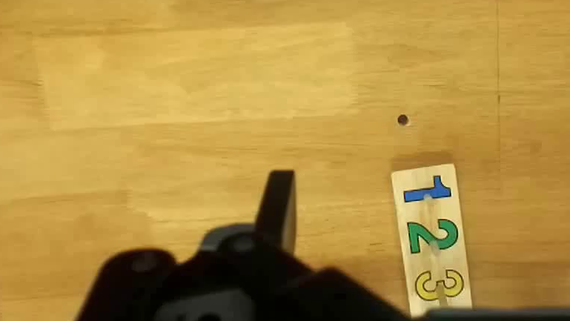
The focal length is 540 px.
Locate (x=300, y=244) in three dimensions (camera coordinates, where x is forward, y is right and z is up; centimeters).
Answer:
(48.4, 1.5, -7.3)

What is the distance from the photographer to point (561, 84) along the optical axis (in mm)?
427

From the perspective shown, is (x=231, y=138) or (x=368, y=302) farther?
(x=231, y=138)

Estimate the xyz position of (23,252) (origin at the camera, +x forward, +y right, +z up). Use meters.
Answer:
(0.522, -0.231, -0.081)

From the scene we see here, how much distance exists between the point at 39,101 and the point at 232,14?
0.184 meters

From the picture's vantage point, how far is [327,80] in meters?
0.454

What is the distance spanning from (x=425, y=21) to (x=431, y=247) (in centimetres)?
19.1

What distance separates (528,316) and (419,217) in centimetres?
36.9

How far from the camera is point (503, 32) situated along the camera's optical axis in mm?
426

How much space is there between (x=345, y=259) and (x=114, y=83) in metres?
0.250

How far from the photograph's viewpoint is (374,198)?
0.467 m

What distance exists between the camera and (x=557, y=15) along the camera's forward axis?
41.8cm

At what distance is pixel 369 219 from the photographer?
18.54 inches

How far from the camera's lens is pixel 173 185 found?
48.9cm

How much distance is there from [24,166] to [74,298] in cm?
12.6

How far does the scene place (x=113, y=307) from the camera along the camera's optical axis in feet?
0.321

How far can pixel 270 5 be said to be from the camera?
0.450 m

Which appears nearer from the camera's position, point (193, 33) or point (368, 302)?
point (368, 302)

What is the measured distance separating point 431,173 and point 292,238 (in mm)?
322

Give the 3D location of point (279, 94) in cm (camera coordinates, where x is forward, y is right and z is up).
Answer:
(46.2, -0.4, 5.6)

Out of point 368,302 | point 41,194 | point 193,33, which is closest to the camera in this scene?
point 368,302

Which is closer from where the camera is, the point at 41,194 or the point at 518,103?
the point at 518,103

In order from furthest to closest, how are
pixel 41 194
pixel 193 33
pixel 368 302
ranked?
pixel 41 194, pixel 193 33, pixel 368 302
